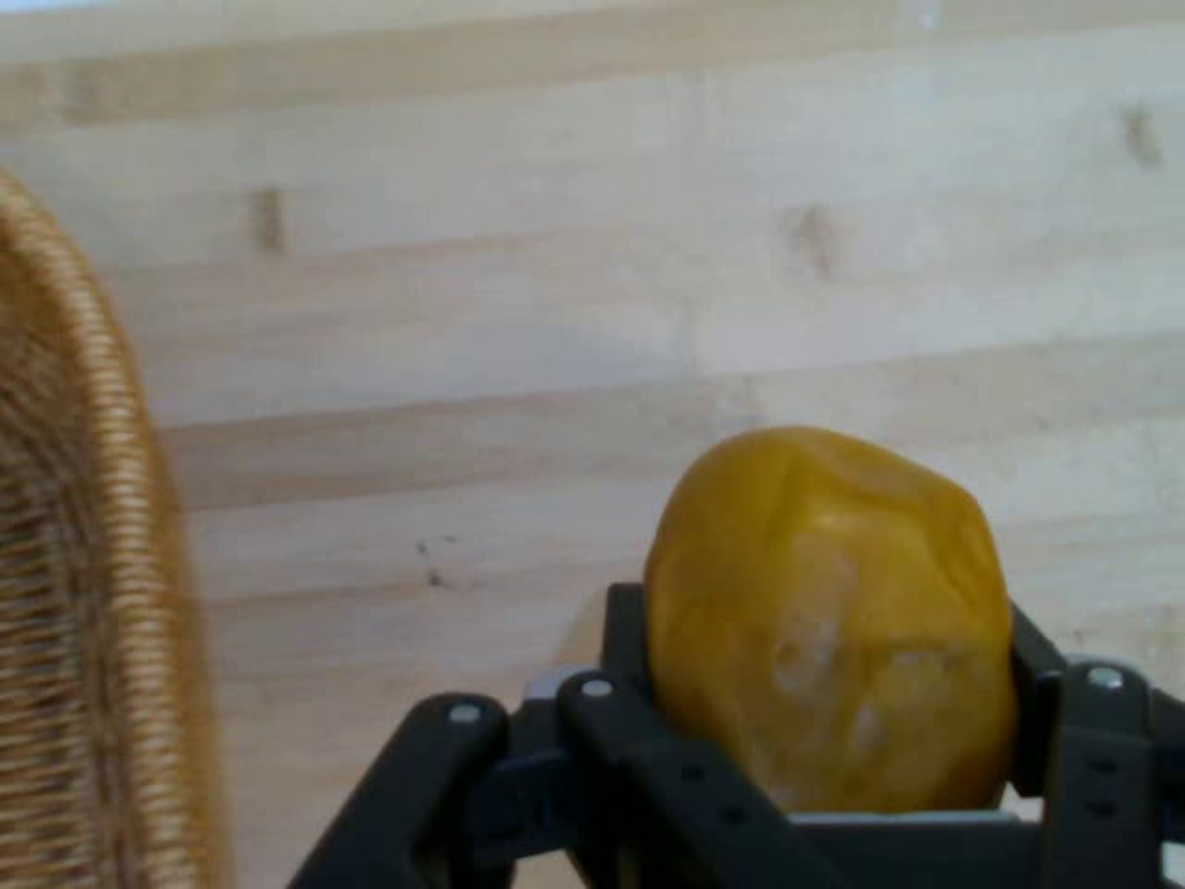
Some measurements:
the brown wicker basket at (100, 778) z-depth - 26.5 cm.
